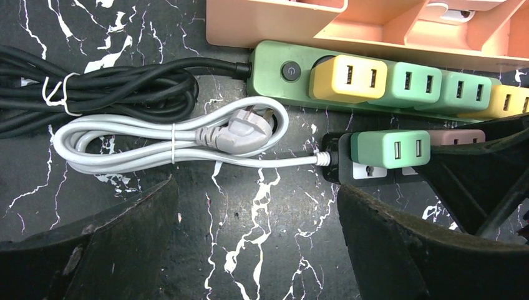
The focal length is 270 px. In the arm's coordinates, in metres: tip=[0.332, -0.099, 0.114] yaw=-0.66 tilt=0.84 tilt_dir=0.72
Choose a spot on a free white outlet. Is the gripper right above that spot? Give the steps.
Free white outlet: pixel (364, 172)
Going straight down, the gripper lands at: (234, 166)
Offset right in the picture ≈ 0.110 m
Offset up in the picture ≈ -0.003 m
Picture right, in the arm's axes = (cos(yaw), sin(yaw)) = (cos(-0.66), sin(-0.66)) = (0.790, -0.613)
Picture up, in the arm's axes = (-sin(yaw), cos(yaw)) = (0.613, 0.790)
Move = offset right × picture right + offset up × picture up = 0.110 × (0.790, -0.613) + (-0.003) × (0.613, 0.790) = (0.085, -0.070) m
Target = tip + move = (0.332, -0.099) + (0.085, -0.070) = (0.417, -0.169) m
Distance to move = √(0.085² + (-0.070)²) = 0.110 m
Lined up (within 0.02 m)? 0.110 ≥ 0.02, so no
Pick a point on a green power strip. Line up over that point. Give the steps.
Green power strip: pixel (272, 53)
Going straight down, the gripper lands at: (234, 166)
Offset right in the picture ≈ 0.027 m
Offset up in the picture ≈ 0.093 m
Picture right, in the arm's axes = (cos(yaw), sin(yaw)) = (cos(-0.66), sin(-0.66)) = (0.790, -0.613)
Picture up, in the arm's axes = (-sin(yaw), cos(yaw)) = (0.613, 0.790)
Move = offset right × picture right + offset up × picture up = 0.027 × (0.790, -0.613) + 0.093 × (0.613, 0.790) = (0.078, 0.057) m
Target = tip + move = (0.332, -0.099) + (0.078, 0.057) = (0.410, -0.042) m
Distance to move = √(0.078² + 0.057²) = 0.097 m
Lined up before the move (within 0.02 m)? 0.097 ≥ 0.02, so no
